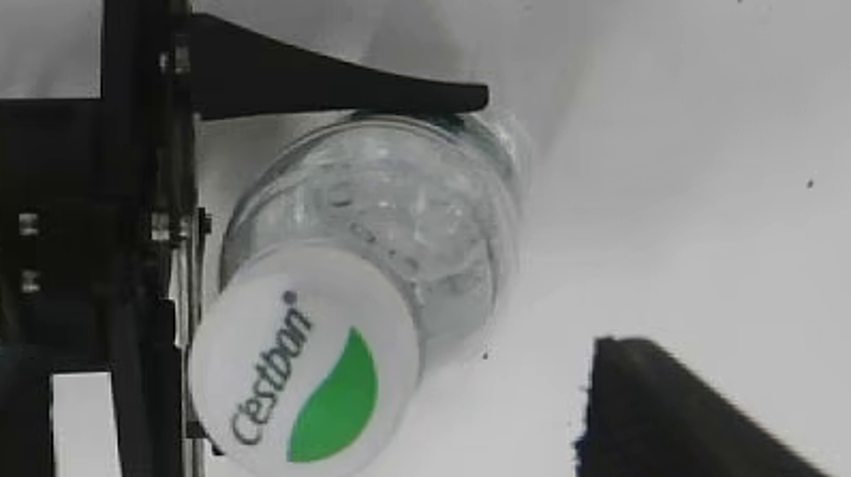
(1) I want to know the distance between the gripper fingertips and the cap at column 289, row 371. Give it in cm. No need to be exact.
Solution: 2 centimetres
